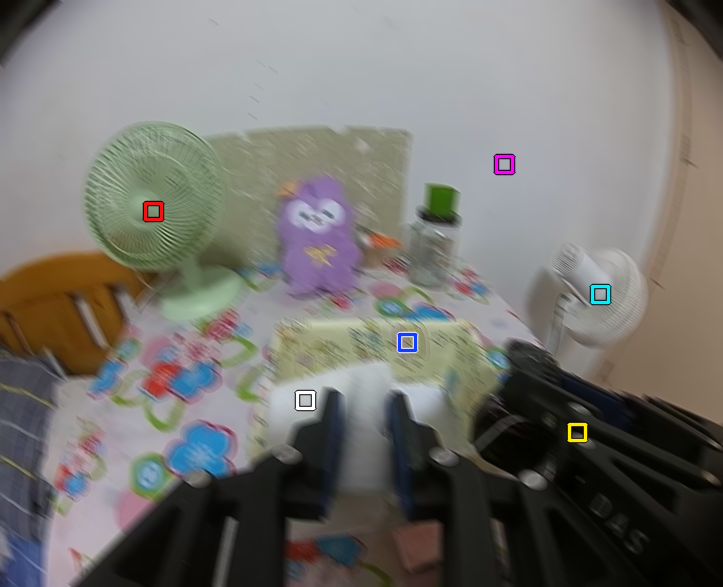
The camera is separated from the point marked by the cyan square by 58.4 cm.
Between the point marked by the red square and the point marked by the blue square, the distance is 34.7 cm.
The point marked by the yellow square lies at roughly 6.7 cm from the camera.
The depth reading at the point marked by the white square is 14.5 cm.
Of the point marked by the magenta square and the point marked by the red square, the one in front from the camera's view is the point marked by the red square.
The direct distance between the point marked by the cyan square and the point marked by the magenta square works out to 40.8 cm.
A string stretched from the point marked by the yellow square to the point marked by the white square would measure 12.6 cm.
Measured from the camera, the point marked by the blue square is 29.6 cm away.
